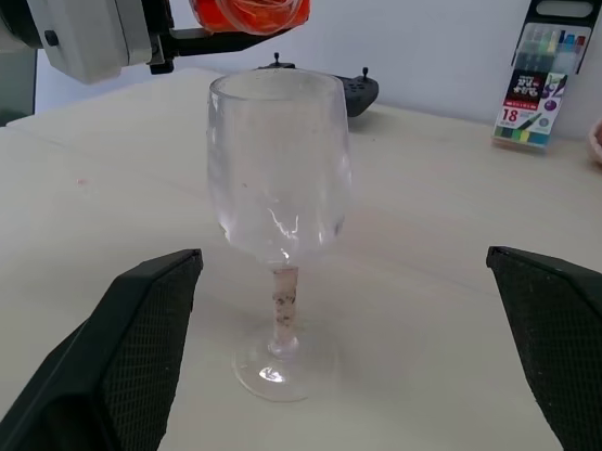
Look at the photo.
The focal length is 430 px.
Comparing the spot at pixel column 246, row 43 with the spot at pixel column 523, row 301, the nearer to the camera is the spot at pixel column 523, row 301.
By my estimate, the spot at pixel column 333, row 235 is 20.4 cm from the camera.
The depth gap between the spot at pixel column 184, row 299 and the farther spot at pixel column 106, row 20 is 6.3 cm.
